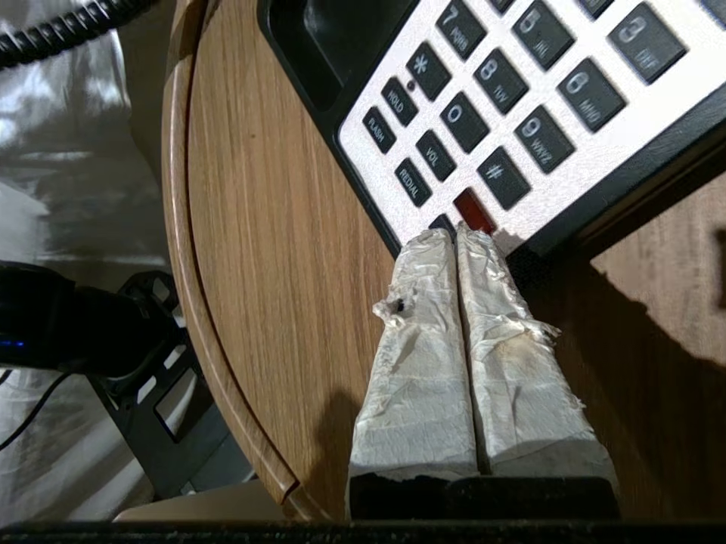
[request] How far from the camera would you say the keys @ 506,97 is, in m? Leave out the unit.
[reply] 0.124
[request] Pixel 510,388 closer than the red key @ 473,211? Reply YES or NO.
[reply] YES.
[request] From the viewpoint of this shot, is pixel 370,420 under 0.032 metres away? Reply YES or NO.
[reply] NO.
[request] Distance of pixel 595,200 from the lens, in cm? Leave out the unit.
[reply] 11.1
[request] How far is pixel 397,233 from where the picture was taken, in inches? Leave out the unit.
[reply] 6.4
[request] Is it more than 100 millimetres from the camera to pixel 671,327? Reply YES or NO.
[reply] YES.
